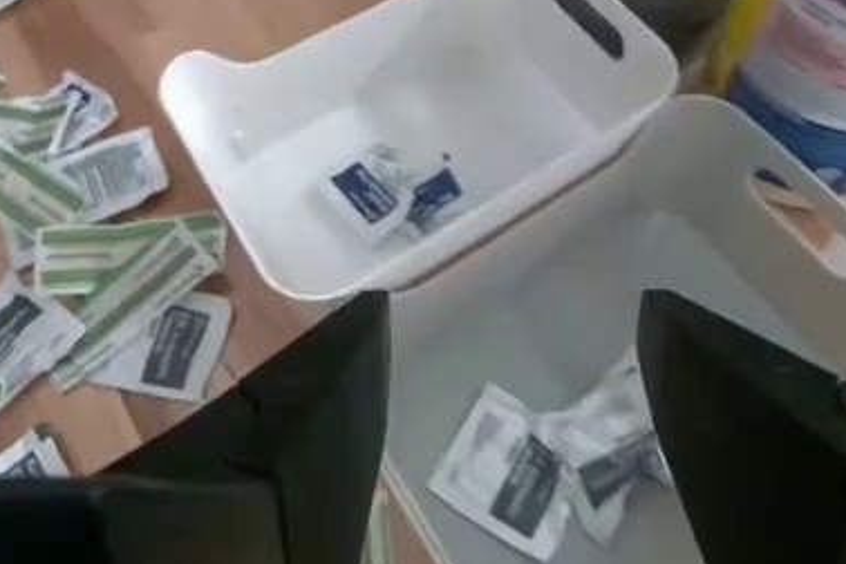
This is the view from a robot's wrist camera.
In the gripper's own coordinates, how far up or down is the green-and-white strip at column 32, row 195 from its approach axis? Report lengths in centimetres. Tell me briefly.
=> You'd move 7.4 centimetres down.
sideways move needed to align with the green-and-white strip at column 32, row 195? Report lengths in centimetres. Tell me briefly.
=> About 22.5 centimetres left, I think.
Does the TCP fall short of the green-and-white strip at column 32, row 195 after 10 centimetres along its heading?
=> yes
